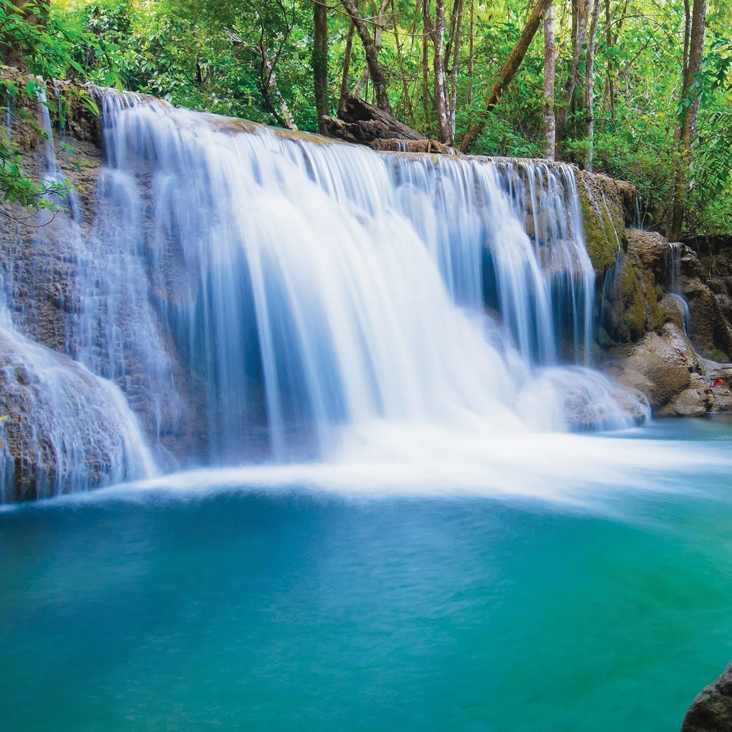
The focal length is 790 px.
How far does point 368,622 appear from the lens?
3826 mm

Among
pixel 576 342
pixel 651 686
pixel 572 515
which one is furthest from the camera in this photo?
pixel 576 342

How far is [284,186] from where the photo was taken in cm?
907

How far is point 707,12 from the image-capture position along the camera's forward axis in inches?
824

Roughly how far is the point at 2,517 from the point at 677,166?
1376 centimetres

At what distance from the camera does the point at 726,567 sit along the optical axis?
4.82 metres

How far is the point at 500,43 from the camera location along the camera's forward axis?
59.2ft

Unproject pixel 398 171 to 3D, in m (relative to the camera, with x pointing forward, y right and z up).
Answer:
(10.46, 0.41, 2.54)

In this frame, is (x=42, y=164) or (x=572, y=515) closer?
(x=572, y=515)

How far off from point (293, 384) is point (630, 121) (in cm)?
1292

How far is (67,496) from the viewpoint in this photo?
5977mm

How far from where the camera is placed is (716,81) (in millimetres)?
13385

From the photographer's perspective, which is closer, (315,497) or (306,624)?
(306,624)

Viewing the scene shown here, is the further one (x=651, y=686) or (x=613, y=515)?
(x=613, y=515)

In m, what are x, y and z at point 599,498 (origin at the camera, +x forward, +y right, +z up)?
(6.36, 1.79, -1.03)

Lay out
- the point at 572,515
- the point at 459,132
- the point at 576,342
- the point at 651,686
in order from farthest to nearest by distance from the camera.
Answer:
the point at 459,132, the point at 576,342, the point at 572,515, the point at 651,686

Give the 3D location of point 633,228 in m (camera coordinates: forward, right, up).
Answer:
(13.79, 4.46, 2.31)

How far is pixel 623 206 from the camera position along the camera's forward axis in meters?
13.2

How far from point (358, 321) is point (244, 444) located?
2.11 metres

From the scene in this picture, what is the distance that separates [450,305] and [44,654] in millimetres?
7742

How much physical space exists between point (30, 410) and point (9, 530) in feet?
3.38

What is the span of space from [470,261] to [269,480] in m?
5.14

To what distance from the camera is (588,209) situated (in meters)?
11.9
